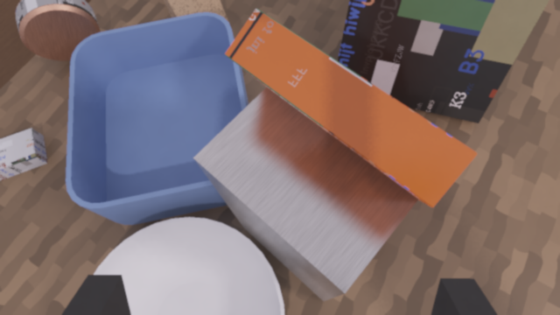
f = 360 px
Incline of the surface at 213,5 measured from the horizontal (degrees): 71°
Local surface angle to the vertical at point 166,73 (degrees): 90°
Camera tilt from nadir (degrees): 23°
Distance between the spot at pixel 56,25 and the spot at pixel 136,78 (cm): 10.1 cm
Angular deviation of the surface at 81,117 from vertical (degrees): 0°
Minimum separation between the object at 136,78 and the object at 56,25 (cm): 4.4 cm
